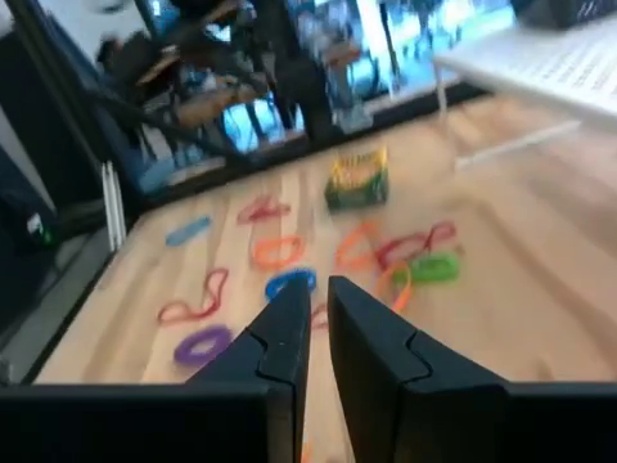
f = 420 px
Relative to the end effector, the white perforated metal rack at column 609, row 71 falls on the right.
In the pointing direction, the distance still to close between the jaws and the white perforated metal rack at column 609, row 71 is 172 millimeters.
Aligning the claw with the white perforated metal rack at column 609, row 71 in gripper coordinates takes 185 millimeters to the right and 57 millimeters up.
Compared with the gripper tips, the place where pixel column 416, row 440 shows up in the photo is lower.
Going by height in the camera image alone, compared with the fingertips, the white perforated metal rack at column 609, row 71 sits higher.
